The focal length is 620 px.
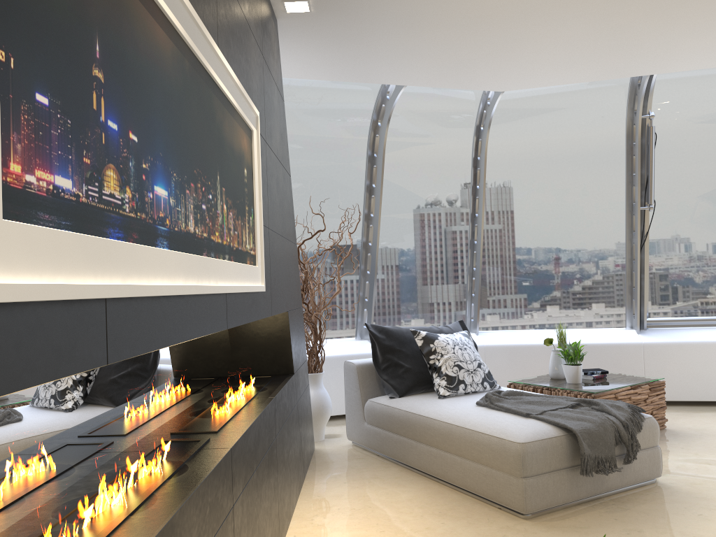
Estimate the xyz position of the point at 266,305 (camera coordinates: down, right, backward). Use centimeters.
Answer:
(17, -43, -291)

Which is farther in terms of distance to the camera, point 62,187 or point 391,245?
point 391,245

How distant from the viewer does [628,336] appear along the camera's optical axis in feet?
20.7

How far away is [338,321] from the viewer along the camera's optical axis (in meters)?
6.53

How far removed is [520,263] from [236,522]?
5.19m

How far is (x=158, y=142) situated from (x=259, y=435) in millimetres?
1540

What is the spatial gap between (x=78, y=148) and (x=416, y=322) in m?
5.95

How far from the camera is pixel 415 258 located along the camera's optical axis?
261 inches

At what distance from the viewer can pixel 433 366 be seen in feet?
15.3

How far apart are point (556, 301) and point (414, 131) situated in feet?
7.97

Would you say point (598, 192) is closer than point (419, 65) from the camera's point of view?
No

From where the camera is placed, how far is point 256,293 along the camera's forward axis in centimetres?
267

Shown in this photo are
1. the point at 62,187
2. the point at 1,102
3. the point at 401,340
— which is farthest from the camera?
the point at 401,340

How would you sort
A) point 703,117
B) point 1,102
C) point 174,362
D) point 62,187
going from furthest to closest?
point 703,117, point 174,362, point 62,187, point 1,102

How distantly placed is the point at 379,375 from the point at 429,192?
2.40 metres

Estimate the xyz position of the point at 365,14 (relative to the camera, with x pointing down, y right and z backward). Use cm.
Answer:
(-151, 4, -368)

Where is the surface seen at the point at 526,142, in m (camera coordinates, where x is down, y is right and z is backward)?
(-1.30, 1.73, -6.40)

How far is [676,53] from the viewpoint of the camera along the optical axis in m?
4.53

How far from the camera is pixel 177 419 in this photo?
2.60 m

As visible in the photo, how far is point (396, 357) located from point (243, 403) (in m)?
2.07

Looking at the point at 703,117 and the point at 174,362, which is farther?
the point at 703,117

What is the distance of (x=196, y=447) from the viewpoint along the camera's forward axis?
82.6 inches

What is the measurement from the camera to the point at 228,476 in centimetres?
205
